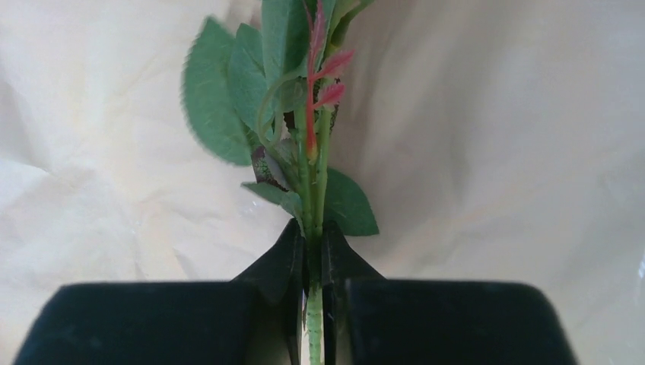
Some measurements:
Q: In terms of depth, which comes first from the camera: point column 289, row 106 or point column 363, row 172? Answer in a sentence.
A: The nearer to the camera, of point column 289, row 106 and point column 363, row 172, is point column 289, row 106.
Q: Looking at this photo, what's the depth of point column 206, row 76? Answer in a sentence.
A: Measured from the camera, point column 206, row 76 is 12.7 cm away.
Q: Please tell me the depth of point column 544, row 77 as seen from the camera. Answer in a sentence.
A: The range from the camera to point column 544, row 77 is 10.7 cm.
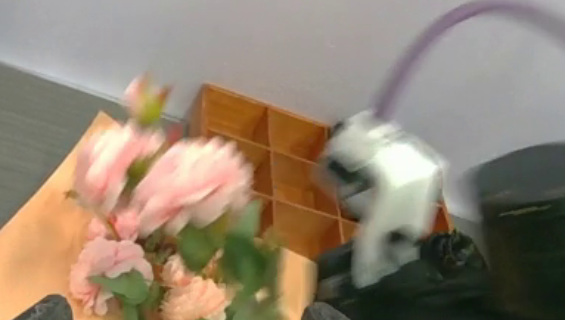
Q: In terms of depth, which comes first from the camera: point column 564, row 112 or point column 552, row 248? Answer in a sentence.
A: The nearer to the camera, of point column 564, row 112 and point column 552, row 248, is point column 552, row 248.
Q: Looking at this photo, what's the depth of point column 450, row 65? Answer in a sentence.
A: Measured from the camera, point column 450, row 65 is 82.6 cm away.
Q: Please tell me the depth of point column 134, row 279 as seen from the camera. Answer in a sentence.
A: The range from the camera to point column 134, row 279 is 53.7 cm.
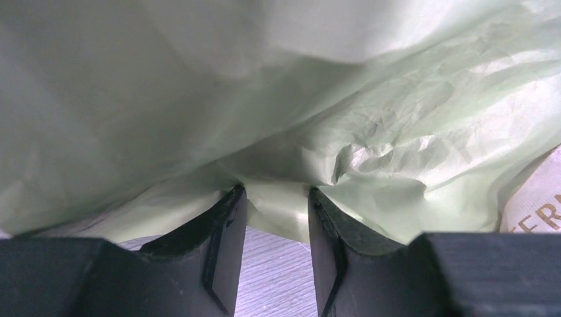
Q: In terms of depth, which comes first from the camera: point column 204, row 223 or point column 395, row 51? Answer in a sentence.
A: The nearer to the camera, of point column 204, row 223 and point column 395, row 51, is point column 204, row 223.
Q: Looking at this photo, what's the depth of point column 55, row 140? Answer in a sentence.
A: Measured from the camera, point column 55, row 140 is 12.0 cm away.
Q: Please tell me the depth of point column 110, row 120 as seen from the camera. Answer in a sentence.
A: The range from the camera to point column 110, row 120 is 12.4 cm.
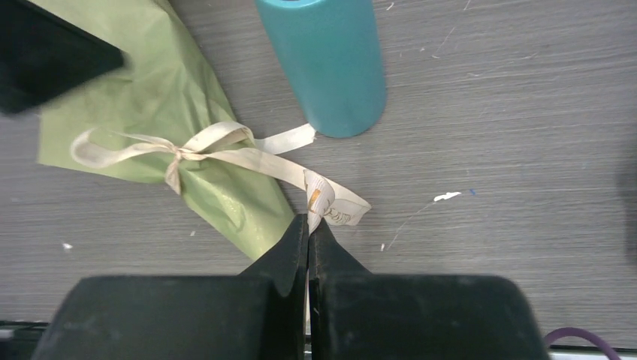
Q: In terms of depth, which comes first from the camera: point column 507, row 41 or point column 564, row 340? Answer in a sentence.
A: The nearer to the camera, of point column 507, row 41 and point column 564, row 340, is point column 564, row 340.
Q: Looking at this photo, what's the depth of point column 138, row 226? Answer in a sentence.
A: Measured from the camera, point column 138, row 226 is 42.5 cm away.
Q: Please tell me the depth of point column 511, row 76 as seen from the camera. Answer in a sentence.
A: The range from the camera to point column 511, row 76 is 36.4 cm.
